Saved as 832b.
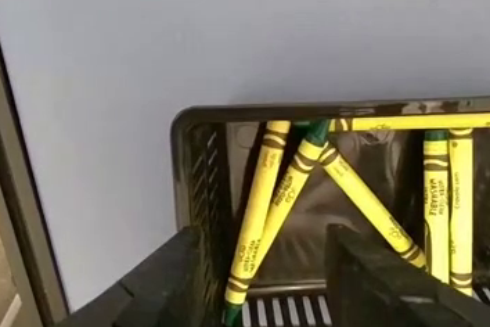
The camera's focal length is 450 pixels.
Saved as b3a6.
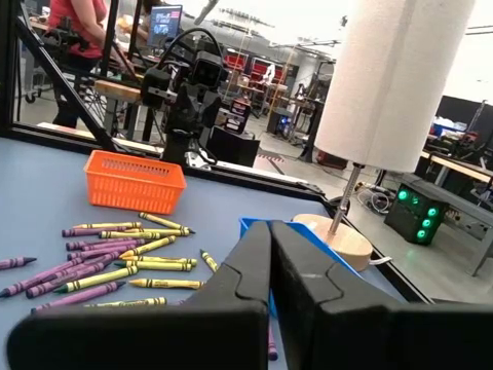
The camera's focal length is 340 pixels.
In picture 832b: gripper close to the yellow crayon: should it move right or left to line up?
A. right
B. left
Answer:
A.
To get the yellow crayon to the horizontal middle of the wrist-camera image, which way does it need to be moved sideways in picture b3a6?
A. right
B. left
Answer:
A.
